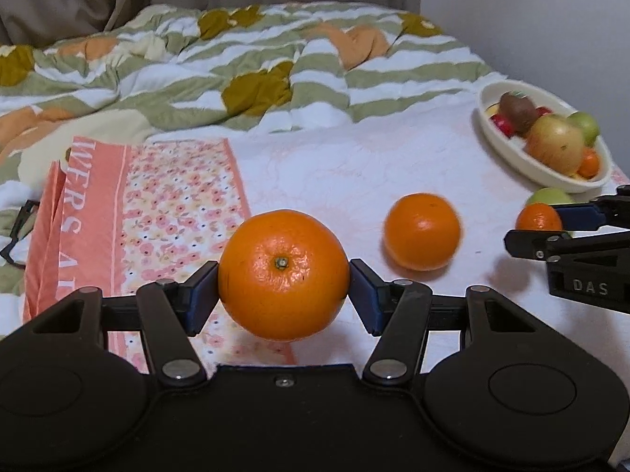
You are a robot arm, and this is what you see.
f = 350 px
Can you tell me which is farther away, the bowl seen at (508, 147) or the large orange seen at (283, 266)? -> The bowl, by depth.
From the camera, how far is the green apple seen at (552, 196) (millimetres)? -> The depth is 232 mm.
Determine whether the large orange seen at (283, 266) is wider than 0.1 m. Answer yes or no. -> no
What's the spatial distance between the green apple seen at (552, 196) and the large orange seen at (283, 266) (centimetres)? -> I get 25.0 cm.
